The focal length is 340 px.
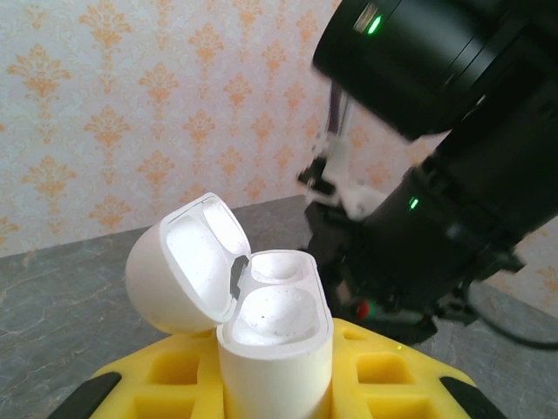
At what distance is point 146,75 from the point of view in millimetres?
464

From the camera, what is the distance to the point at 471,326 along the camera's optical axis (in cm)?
45.1

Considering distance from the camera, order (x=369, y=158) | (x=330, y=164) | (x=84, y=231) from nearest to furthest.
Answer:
1. (x=330, y=164)
2. (x=84, y=231)
3. (x=369, y=158)

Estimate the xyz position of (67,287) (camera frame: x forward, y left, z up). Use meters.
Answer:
(0.392, 0.239, -0.089)

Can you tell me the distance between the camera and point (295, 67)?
64.8cm

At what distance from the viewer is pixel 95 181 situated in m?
0.470

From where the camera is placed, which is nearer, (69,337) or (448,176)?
(448,176)

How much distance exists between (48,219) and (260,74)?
0.398m

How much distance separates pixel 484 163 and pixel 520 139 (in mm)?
14

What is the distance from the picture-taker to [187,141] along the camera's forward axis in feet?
1.795

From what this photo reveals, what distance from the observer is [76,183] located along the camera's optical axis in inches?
17.87

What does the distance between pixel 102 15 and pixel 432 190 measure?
43.2 centimetres

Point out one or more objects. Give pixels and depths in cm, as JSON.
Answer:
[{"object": "white charging case", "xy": [277, 367], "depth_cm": 5.3}, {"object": "hinged lid", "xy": [179, 266], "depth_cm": 5.4}]

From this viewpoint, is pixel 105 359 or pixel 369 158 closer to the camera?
pixel 105 359

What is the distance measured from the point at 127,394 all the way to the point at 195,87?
0.523 meters

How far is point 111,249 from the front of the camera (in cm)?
47.7

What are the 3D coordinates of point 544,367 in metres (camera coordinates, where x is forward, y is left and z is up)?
(0.403, -0.319, -0.186)

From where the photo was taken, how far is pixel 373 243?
6.85 inches
